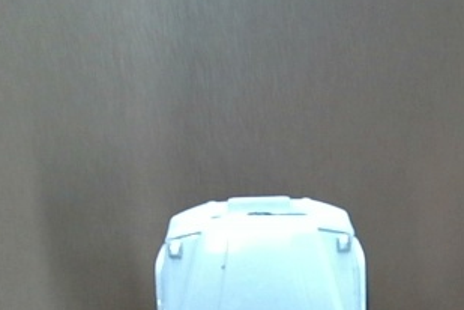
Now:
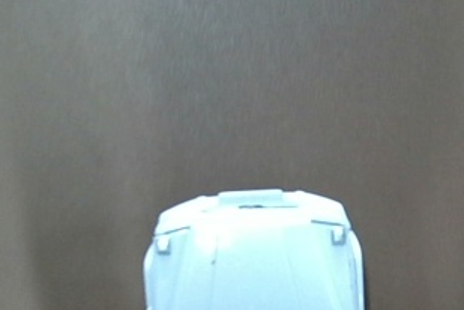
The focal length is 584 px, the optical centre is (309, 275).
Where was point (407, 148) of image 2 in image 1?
out of view
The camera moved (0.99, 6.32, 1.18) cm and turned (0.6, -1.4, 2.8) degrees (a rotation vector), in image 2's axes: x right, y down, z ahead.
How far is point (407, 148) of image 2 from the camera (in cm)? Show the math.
Match in image 1: out of view, so can't triangulate
Depth ≈ 16.1 cm
